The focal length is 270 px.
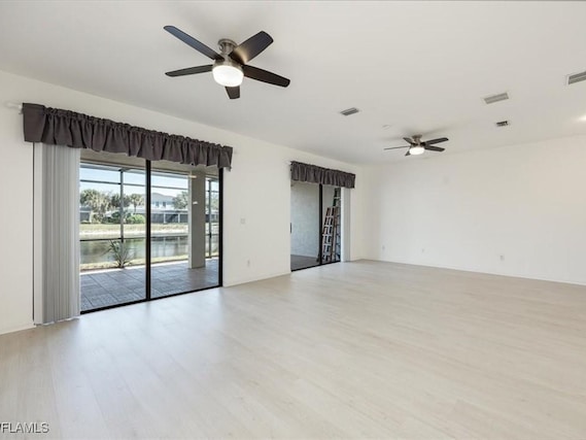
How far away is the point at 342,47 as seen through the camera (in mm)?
2401

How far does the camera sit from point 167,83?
3.19 metres

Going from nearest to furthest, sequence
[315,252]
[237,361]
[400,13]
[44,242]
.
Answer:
[400,13] → [237,361] → [44,242] → [315,252]

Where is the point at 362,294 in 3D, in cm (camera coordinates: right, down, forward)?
(114, 121, 435)

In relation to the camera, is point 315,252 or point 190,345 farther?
point 315,252

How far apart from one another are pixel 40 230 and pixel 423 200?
7174 millimetres

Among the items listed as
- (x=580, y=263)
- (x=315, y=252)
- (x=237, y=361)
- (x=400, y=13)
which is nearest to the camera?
(x=400, y=13)

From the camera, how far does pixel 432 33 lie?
7.07ft

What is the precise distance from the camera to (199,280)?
17.4 ft

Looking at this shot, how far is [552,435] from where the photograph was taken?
1467 millimetres

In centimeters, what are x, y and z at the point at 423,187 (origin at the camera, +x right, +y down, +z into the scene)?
(337, -84, 675)

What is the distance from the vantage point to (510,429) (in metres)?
1.53

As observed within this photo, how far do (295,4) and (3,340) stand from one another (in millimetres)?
4084

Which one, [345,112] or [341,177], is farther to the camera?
[341,177]

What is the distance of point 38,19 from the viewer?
223 centimetres

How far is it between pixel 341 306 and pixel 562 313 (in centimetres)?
283

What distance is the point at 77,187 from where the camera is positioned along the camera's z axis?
11.3ft

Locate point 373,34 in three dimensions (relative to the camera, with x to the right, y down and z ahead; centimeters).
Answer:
(67, -153, 220)

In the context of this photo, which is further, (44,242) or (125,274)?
(125,274)

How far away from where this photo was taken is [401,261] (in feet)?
23.6

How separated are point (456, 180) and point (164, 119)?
6166mm

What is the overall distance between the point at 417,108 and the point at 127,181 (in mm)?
5686

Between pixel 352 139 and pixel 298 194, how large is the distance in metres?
3.79
